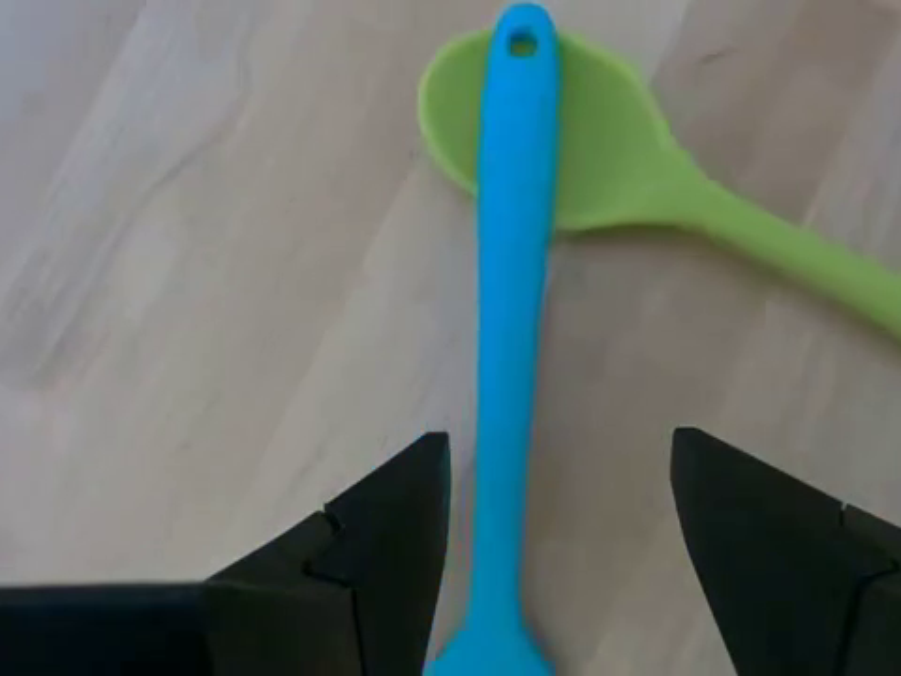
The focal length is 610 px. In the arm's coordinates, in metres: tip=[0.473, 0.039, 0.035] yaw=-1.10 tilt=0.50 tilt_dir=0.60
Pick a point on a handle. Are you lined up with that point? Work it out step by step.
Handle: at (519, 113)
Spot straight below the gripper: (554, 445)
Offset right in the image ≈ -0.007 m
Offset up in the image ≈ 0.073 m
Image right, in the arm's axes = (cos(yaw), sin(yaw)) = (cos(-1.10), sin(-1.10)) = (0.454, -0.891)
Image up, in the arm's axes = (-sin(yaw), cos(yaw)) = (0.891, 0.454)
Move = offset right × image right + offset up × image up = -0.007 × (0.454, -0.891) + 0.073 × (0.891, 0.454) = (0.062, 0.039) m
New position = tip + move = (0.473, 0.039) + (0.062, 0.039) = (0.535, 0.078) m
Length of the move = √(0.062² + 0.039²) = 0.073 m
Lined up (within 0.02 m)? 0.073 ≥ 0.02, so no
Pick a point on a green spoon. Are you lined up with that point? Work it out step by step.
Green spoon: at (631, 179)
Spot straight below the gripper: (554, 445)
Offset right in the image ≈ 0.019 m
Offset up in the image ≈ 0.060 m
Image right, in the arm's axes = (cos(yaw), sin(yaw)) = (cos(-1.10), sin(-1.10)) = (0.454, -0.891)
Image up, in the arm's axes = (-sin(yaw), cos(yaw)) = (0.891, 0.454)
Move = offset right × image right + offset up × image up = 0.019 × (0.454, -0.891) + 0.060 × (0.891, 0.454) = (0.062, 0.010) m
New position = tip + move = (0.473, 0.039) + (0.062, 0.010) = (0.535, 0.049) m
Length of the move = √(0.062² + 0.010²) = 0.063 m
Lined up (within 0.02 m)? 0.063 ≥ 0.02, so no
